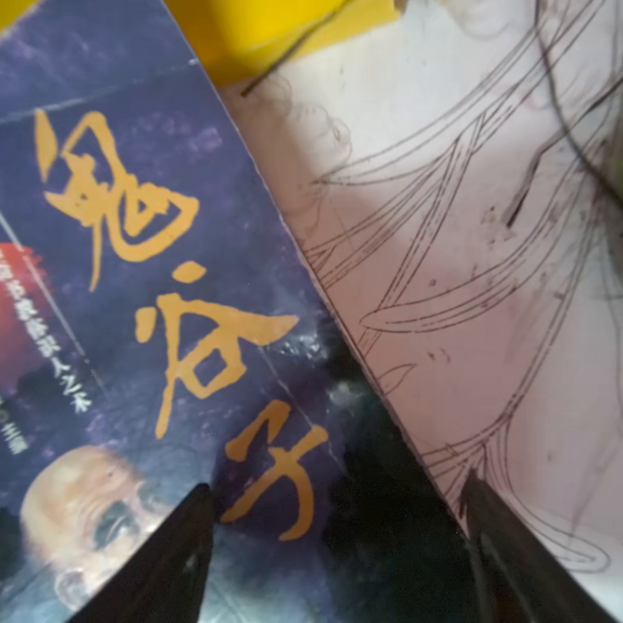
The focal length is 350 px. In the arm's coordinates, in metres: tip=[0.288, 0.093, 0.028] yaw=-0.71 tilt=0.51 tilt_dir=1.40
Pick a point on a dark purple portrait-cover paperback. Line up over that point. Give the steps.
Dark purple portrait-cover paperback: pixel (65, 335)
Going straight down, the gripper lands at: (341, 505)
Offset right in the image ≈ -0.076 m
Offset up in the image ≈ 0.042 m
Image right, in the arm's axes = (cos(yaw), sin(yaw)) = (cos(-0.71), sin(-0.71)) = (0.758, -0.652)
Image up, in the arm's axes = (-sin(yaw), cos(yaw)) = (0.652, 0.758)
Move = offset right × image right + offset up × image up = -0.076 × (0.758, -0.652) + 0.042 × (0.652, 0.758) = (-0.030, 0.081) m
New position = tip + move = (0.288, 0.093) + (-0.030, 0.081) = (0.258, 0.174) m
Length of the move = √((-0.030)² + 0.081²) = 0.086 m
Already lined up (within 0.02 m)? 0.086 ≥ 0.02, so no
